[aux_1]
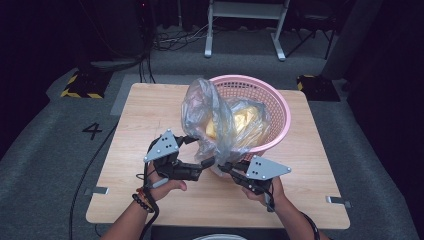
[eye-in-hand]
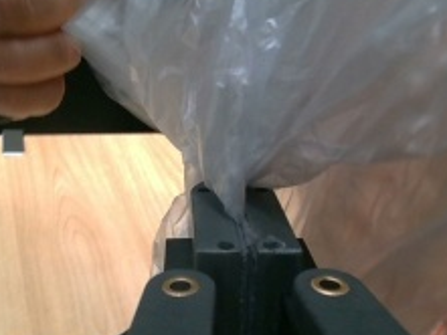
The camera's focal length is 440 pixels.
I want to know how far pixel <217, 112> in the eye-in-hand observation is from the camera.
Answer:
9.6 centimeters, roughly.
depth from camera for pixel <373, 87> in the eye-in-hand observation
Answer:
9.2 centimeters.
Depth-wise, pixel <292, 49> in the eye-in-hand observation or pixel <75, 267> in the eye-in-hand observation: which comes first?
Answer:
Pixel <292, 49> in the eye-in-hand observation is closer.
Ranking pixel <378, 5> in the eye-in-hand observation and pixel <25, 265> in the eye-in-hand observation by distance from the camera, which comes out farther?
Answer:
Farther: pixel <25, 265> in the eye-in-hand observation
